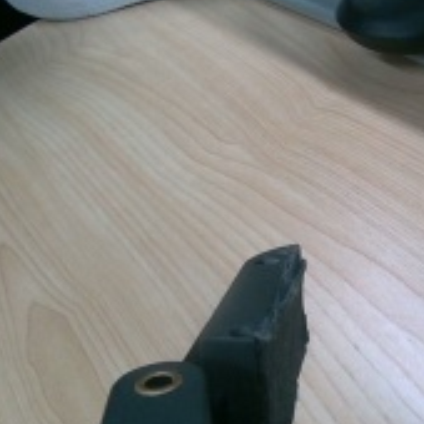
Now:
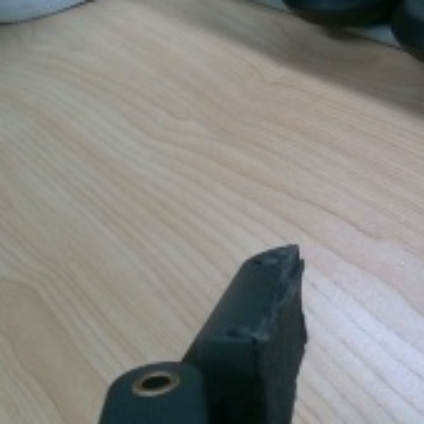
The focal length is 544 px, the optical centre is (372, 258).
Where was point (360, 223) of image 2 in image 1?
[410, 280]
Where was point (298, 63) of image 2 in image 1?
[350, 89]
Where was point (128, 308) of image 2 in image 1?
[159, 351]
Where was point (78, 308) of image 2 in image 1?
[108, 345]
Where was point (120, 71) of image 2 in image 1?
[166, 83]
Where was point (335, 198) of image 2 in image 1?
[384, 248]
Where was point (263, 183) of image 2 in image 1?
[307, 223]
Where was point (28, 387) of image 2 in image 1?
out of view
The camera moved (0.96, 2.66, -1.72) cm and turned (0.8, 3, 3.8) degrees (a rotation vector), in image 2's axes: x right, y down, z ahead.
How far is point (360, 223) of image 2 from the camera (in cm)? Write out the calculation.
Match in image 1: (410, 280)
Lens distortion: small
With the camera's turn undone = (410, 280) rotated by (-0.8, -3, -3.8) degrees = (383, 286)
Disparity in y = 286 - 223 = 63 px
Pixels from centre = 286 - 258 = 28 px
Depth = (focal length * move down - pixels from centre * move ahead) / disparity = (544 * 2.66 - 28 * (-1.72)) / 63 = (1447.04 - (-48.16)) / 63 = 1495.2 / 63 = 23.7 cm
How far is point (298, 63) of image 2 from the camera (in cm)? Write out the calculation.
Match in image 1: (350, 89)
Lens distortion: small
With the camera's turn undone = (350, 89) rotated by (-0.8, -3, -3.8) degrees = (311, 99)
Disparity in y = 99 - 63 = 36 px
Pixels from centre = 99 - 258 = -159 px
Depth = (focal length * move down - pixels from centre * move ahead) / disparity = (544 * 2.66 - (-159) * (-1.72)) / 36 = (1447.04 - 273.48) / 36 = 1173.56 / 36 = 32.6 cm
